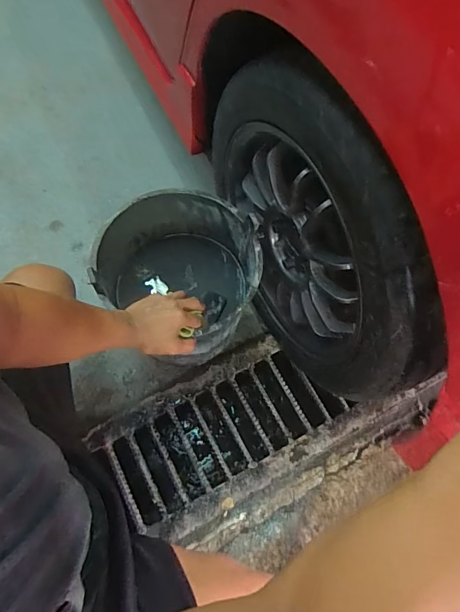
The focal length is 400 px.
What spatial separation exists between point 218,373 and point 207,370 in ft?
0.093

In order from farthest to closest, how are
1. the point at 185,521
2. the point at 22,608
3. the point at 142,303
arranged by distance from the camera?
the point at 185,521, the point at 142,303, the point at 22,608

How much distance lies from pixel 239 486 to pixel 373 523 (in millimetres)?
642

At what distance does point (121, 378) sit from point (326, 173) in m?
0.647

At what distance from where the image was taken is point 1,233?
1.041 metres

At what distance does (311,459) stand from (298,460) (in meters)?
0.029

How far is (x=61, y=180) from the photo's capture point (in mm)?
1103

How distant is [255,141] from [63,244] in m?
0.621

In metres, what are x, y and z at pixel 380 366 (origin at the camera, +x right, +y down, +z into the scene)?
(0.205, 0.082, 0.544)

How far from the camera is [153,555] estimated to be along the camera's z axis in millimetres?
553

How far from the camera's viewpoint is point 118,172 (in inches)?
45.10

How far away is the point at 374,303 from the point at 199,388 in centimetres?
52.4

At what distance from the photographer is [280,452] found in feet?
2.896

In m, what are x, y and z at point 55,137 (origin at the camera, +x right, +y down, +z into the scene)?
(-0.548, -0.530, 1.238)

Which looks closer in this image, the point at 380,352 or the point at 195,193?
the point at 380,352

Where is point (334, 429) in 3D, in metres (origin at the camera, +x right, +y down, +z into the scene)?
(0.237, 0.282, 0.905)

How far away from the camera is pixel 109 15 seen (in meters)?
1.248

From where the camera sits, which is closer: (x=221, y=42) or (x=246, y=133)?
(x=246, y=133)

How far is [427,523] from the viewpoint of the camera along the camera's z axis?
238 millimetres

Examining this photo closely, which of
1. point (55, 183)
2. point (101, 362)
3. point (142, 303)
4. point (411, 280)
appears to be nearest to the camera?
point (411, 280)

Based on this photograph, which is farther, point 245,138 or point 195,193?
point 195,193

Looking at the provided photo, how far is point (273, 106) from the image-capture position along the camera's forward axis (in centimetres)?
54.2

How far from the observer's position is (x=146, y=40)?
1141mm
